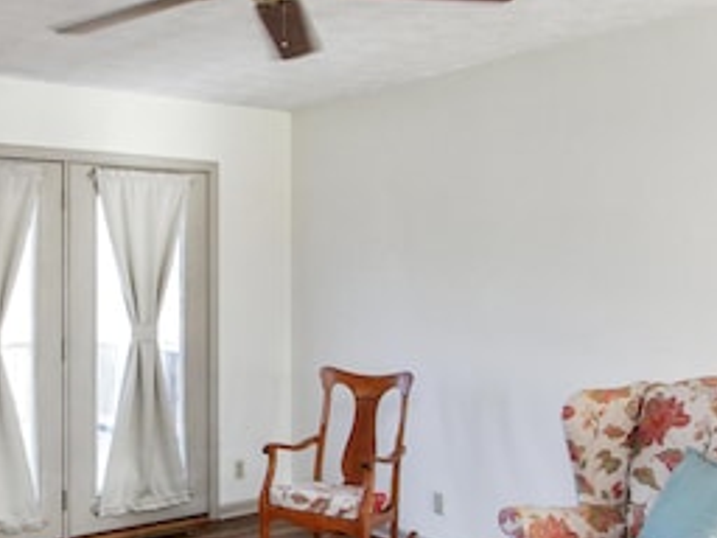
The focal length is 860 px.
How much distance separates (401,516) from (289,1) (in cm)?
324

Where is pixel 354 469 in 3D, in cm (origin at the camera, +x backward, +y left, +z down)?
(-446, 4, 103)

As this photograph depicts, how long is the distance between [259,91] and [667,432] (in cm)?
262

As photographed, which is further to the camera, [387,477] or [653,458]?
[387,477]

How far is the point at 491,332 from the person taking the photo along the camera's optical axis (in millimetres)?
4334

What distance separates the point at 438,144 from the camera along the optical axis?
14.9 ft

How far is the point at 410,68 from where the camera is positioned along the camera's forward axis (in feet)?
14.1

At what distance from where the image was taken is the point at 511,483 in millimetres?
4253

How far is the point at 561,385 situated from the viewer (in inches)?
160

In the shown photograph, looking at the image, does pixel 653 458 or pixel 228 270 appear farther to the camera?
pixel 228 270

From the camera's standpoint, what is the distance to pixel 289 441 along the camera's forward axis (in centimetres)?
541

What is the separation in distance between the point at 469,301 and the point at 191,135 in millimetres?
1831

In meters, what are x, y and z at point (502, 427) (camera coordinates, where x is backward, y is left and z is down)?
(-4.28, -0.66, 0.76)

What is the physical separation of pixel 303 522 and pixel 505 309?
4.55 feet

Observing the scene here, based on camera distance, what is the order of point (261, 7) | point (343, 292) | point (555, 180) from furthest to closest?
point (343, 292), point (555, 180), point (261, 7)

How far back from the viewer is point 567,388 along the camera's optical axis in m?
4.05

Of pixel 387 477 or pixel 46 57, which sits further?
pixel 387 477

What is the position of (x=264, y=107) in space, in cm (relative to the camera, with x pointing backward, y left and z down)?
(-520, 59, -96)

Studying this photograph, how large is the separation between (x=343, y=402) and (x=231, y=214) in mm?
1291

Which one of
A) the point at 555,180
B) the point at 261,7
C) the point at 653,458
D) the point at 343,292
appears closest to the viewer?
the point at 261,7

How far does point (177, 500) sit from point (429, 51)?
110 inches

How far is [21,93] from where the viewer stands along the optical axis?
4.20 metres

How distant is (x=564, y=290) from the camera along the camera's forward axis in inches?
160
